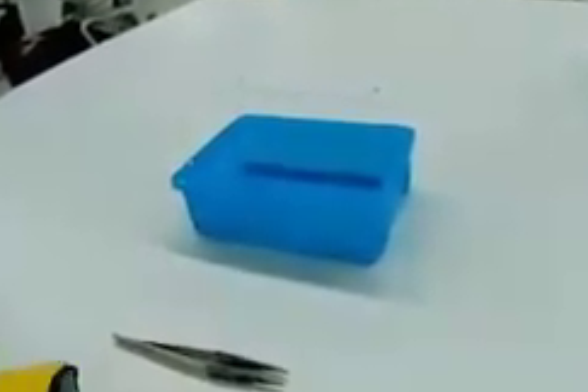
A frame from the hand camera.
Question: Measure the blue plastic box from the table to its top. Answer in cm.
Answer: 5.3 cm.

